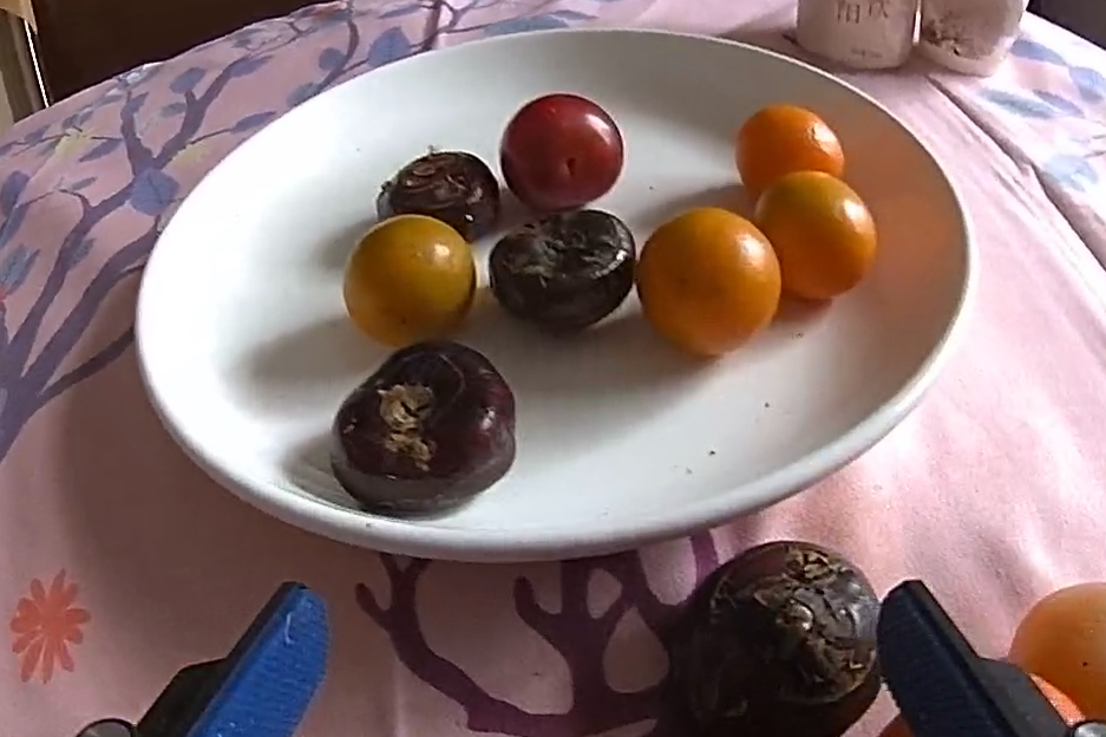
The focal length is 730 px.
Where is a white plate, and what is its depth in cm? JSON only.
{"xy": [849, 434], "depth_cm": 13.7}
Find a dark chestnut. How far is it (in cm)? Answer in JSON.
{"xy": [784, 646], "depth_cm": 11.9}
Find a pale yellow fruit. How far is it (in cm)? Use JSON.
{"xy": [1099, 664], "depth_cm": 10.8}
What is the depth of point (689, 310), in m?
0.174
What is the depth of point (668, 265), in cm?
17.4
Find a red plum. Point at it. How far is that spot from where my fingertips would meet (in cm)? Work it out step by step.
Where the fingertips would meet: at (599, 584), depth: about 13.1 cm
Red plum: at (562, 150), depth: about 22.2 cm
Ahead = object depth - fingertip depth = 22.2 - 13.1 = 9.1 cm
Right of the fingertips: about -1.2 cm
Down from the fingertips: about -11.2 cm
Distance = sqrt(ahead^2 + right^2 + down^2) = sqrt(9.1^2 + (-1.2)^2 + (-11.2)^2) = 14.5 cm
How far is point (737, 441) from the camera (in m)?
0.171
